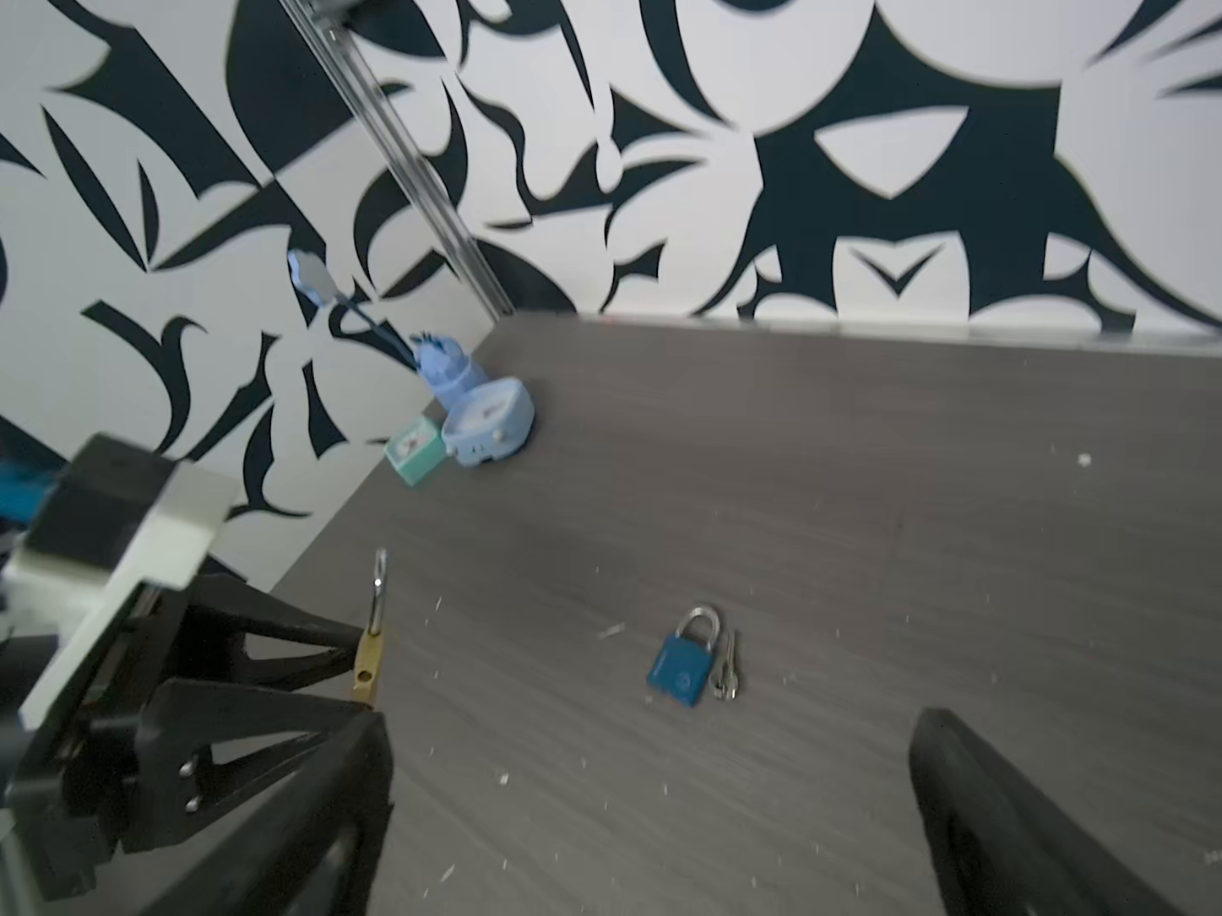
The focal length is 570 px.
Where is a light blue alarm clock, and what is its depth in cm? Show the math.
Position in the image: (492, 418)
Edge pixels: (441, 433), (533, 410)
Size in pixels = √((533 - 441)² + (433 - 410)²) = 95 px
True size ≈ 10.1 cm
Depth = focal length × true size / size in pixels = 570 × 10.1 / 95 = 60.6 cm
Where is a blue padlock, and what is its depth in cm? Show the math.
Position in the image: (678, 674)
Edge pixels: (669, 694), (712, 608)
Size in pixels = √((712 - 669)² + (694 - 608)²) = 96 px
True size ≈ 6.5 cm
Depth = focal length × true size / size in pixels = 570 × 6.5 / 96 = 38.6 cm
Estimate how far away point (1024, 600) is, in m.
0.351
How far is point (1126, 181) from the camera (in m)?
0.406
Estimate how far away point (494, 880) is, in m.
0.358
